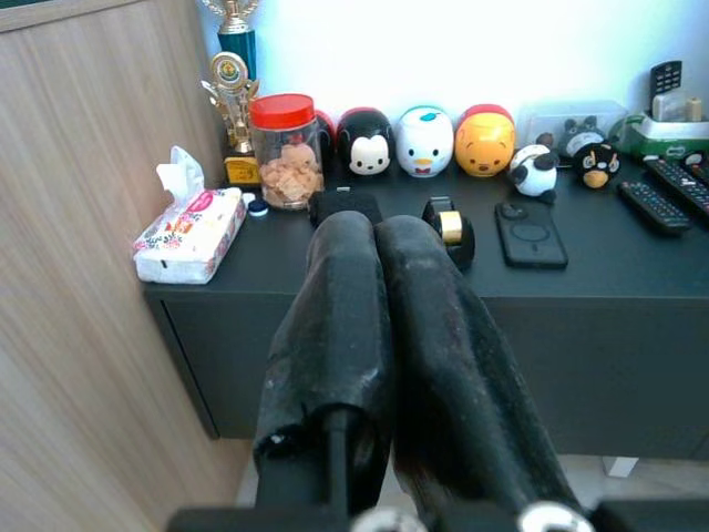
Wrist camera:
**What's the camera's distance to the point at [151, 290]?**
57.5 cm

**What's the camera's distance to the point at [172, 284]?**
57.8 cm

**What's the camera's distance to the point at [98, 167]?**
50.4 cm

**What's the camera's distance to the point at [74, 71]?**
46.9 cm

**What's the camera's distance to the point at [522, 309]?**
54.1 cm

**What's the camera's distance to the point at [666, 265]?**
55.9 cm

